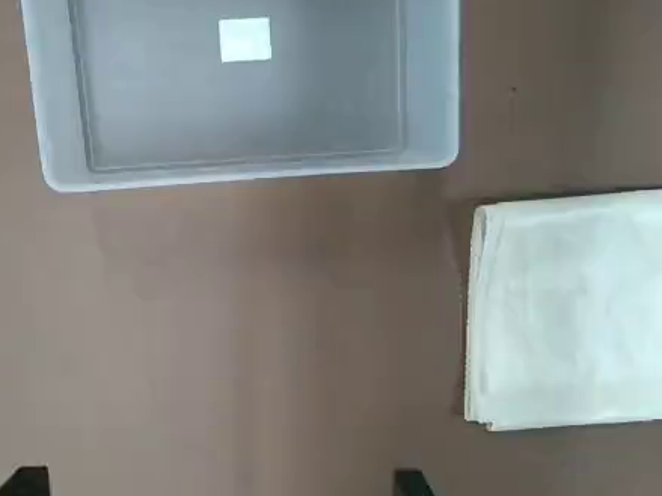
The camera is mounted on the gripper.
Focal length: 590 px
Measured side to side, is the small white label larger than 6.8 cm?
Nope.
